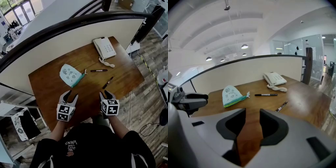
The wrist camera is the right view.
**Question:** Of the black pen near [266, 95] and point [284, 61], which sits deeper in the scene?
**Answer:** point [284, 61]

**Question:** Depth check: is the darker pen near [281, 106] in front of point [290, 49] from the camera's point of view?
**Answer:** yes

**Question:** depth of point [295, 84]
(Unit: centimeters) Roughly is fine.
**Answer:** 35

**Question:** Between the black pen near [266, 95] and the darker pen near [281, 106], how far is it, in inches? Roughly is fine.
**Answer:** 5

